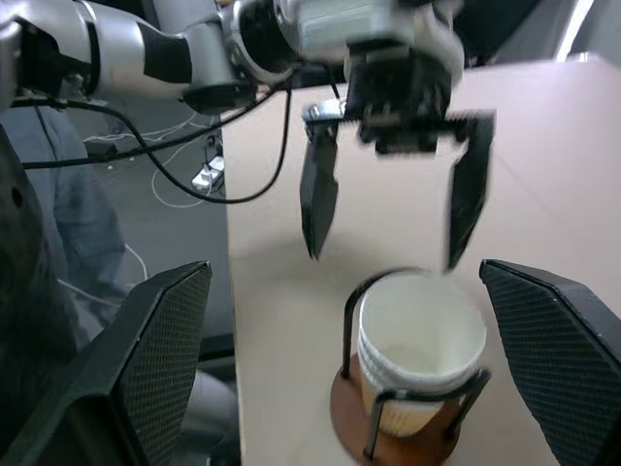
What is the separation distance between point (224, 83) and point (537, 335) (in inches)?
12.19

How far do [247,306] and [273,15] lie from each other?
10.07 inches

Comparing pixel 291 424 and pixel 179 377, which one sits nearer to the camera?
pixel 179 377

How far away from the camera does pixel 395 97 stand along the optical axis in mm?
191

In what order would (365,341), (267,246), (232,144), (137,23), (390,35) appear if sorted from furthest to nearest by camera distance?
(232,144) → (267,246) → (137,23) → (365,341) → (390,35)

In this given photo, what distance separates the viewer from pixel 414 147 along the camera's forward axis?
0.714 feet

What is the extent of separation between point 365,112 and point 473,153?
0.059 meters

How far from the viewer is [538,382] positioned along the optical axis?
0.078m

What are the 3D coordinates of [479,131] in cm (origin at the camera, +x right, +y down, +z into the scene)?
(8.5, -5.0, 18.5)

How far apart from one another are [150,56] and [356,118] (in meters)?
0.191

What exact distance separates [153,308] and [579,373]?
0.076 m

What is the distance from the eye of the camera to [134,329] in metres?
0.065

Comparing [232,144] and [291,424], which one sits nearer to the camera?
[291,424]

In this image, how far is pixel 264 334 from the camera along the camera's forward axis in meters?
0.355

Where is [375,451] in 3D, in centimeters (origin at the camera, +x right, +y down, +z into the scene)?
(5.0, 15.6, 27.3)

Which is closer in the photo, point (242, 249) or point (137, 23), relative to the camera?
point (137, 23)

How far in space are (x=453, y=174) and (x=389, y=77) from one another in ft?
0.189

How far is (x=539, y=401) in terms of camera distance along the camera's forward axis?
0.253 ft

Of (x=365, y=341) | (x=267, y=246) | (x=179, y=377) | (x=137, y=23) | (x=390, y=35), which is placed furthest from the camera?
(x=267, y=246)

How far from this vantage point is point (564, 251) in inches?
15.79

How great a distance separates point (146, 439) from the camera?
63 millimetres

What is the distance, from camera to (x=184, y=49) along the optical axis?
1.040 ft

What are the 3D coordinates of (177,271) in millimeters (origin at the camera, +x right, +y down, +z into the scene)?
(-30, 9, 89)
